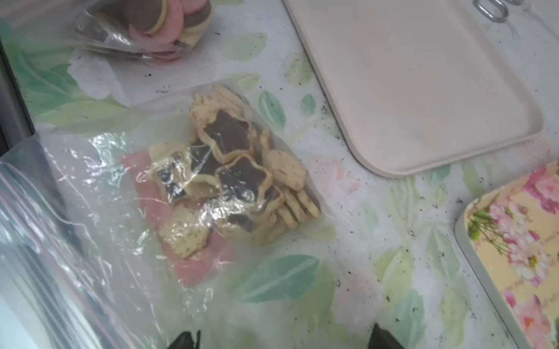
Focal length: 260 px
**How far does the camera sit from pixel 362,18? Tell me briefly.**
It's roughly 0.280 m from the lens.

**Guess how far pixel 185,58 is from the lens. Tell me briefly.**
It's 0.216 m away.

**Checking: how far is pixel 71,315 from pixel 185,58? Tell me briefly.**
Estimated: 0.180 m.

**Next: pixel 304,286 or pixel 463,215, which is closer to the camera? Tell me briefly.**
Pixel 304,286, it seems.

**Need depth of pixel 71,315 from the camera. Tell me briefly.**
The depth is 0.129 m.

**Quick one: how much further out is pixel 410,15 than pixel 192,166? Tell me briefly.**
It's 0.153 m deeper.

